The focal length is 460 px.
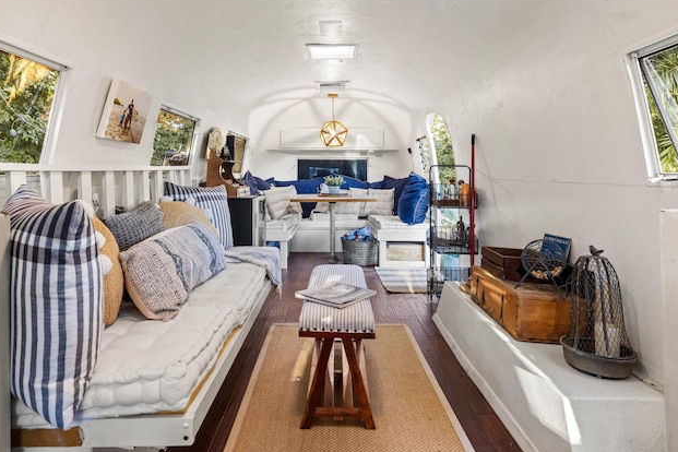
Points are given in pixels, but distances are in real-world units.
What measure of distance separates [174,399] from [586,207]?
85.8 inches

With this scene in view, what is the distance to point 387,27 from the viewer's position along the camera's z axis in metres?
3.74

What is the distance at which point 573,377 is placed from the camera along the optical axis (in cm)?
195

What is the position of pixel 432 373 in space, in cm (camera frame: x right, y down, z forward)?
(56, 88, 273)

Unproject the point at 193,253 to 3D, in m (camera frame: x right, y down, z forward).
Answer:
(-0.78, 0.15, 2.46)

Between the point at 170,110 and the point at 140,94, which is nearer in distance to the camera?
the point at 140,94

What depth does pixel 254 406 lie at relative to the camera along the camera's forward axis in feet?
7.65

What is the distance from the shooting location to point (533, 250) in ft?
9.15

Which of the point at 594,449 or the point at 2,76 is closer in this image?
the point at 594,449

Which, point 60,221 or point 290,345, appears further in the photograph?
point 290,345

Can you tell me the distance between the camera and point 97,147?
111 inches

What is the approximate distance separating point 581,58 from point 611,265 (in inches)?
42.2

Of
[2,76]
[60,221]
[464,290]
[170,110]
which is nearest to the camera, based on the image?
[60,221]

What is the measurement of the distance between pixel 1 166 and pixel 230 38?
2.18m

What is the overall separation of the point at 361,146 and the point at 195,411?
6943mm

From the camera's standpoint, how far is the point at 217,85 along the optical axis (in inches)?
186

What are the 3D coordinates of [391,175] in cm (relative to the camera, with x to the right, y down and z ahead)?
(94, -91, 828)

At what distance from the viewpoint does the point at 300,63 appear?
16.5ft

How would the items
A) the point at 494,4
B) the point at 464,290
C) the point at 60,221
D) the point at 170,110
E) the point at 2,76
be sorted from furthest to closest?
the point at 170,110 > the point at 464,290 > the point at 494,4 > the point at 2,76 > the point at 60,221

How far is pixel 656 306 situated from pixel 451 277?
2.75 m

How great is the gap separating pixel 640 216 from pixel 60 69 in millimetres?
2866

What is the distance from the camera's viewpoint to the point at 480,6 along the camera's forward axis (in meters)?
2.87

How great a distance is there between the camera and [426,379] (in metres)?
2.66
